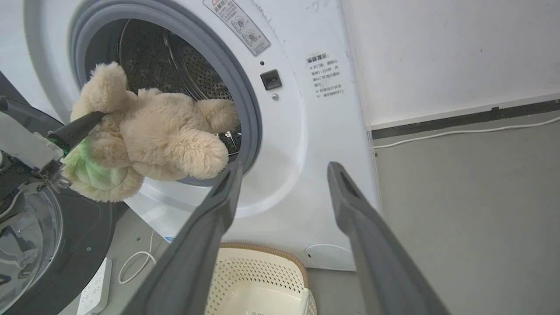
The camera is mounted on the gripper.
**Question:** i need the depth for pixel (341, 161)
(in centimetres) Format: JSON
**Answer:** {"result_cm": 28.8}

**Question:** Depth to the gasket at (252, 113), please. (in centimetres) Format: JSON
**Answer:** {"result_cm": 30.4}

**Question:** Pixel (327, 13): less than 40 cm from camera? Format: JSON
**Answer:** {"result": true}

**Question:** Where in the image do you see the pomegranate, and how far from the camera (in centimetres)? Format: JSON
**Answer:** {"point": null, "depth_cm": null}

